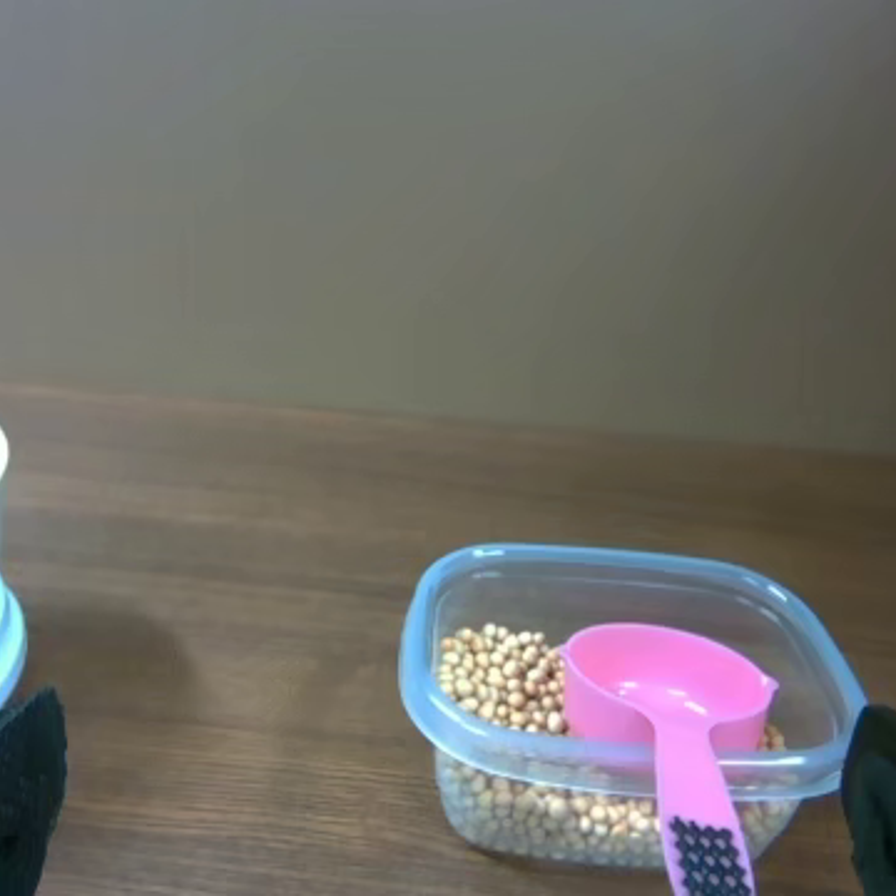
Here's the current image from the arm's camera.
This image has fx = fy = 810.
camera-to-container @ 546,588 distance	34.4 cm
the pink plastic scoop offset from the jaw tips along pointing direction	17.6 cm
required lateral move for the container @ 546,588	right
